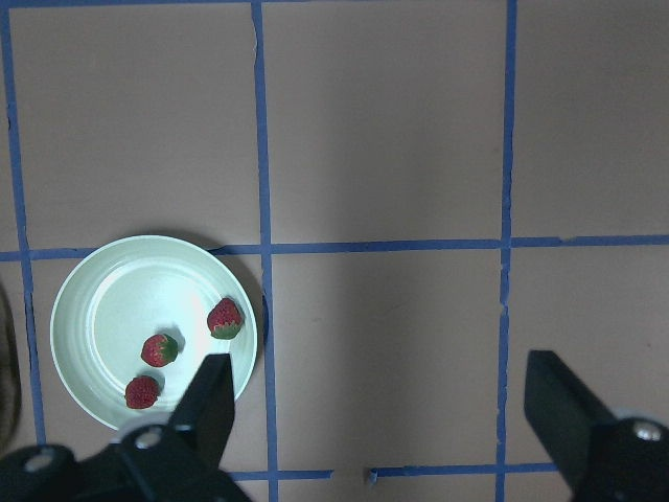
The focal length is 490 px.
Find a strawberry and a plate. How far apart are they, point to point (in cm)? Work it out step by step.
Strawberry: pixel (225, 318), depth ≈ 45.5 cm
Plate: pixel (94, 314), depth ≈ 47.7 cm
Gap in the image plane ≈ 13.3 cm
Depth gap = 47.7 - 45.5 = 2.2 cm
Straight-line distance = √(gap in the image plane² + depth gap²) = √(13.3² + 2.2²) = 13.5 cm
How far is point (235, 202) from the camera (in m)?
0.475
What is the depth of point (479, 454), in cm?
50.8
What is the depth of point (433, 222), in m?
0.479
